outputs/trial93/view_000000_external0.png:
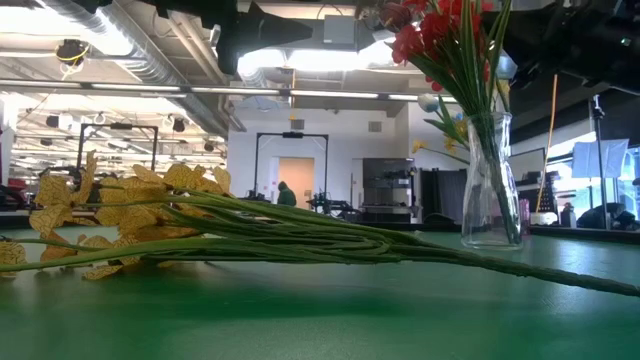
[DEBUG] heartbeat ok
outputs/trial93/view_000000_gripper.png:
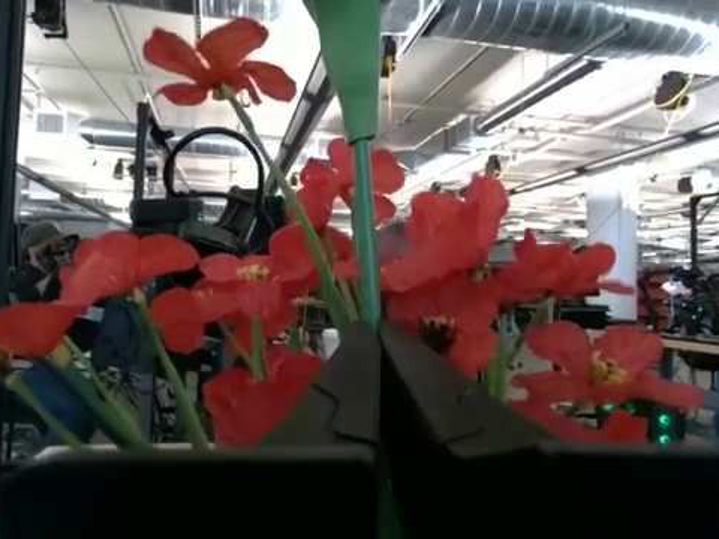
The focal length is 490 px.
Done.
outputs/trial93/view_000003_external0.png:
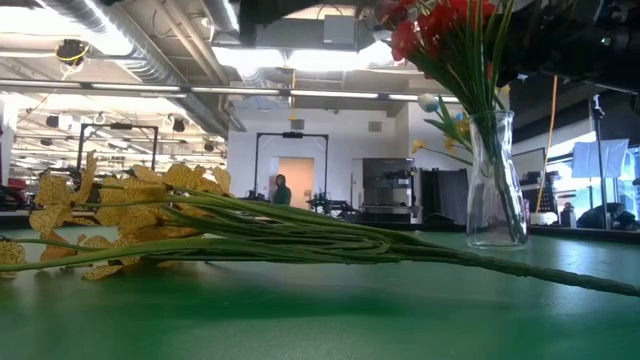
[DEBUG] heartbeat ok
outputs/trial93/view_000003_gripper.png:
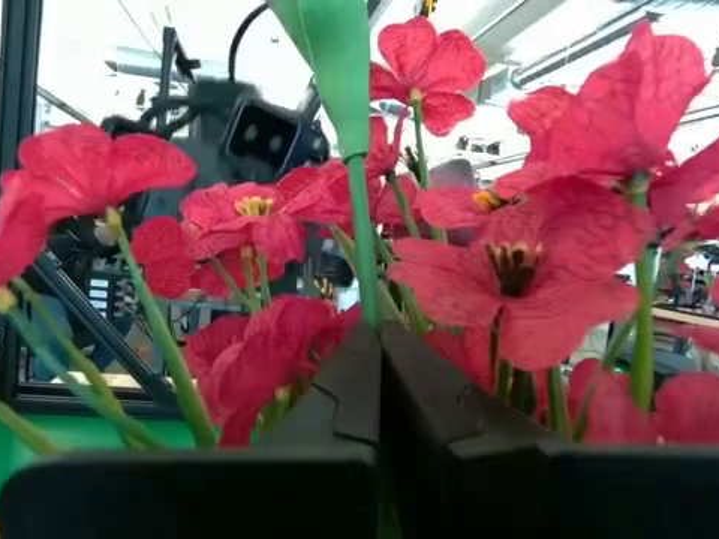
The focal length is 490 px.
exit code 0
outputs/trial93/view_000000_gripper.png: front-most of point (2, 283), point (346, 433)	Point (346, 433)
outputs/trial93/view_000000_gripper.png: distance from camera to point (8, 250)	61.2 centimetres
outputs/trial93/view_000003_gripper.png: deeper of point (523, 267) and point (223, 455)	Point (523, 267)
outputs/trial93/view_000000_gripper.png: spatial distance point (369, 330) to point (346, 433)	4.1 centimetres
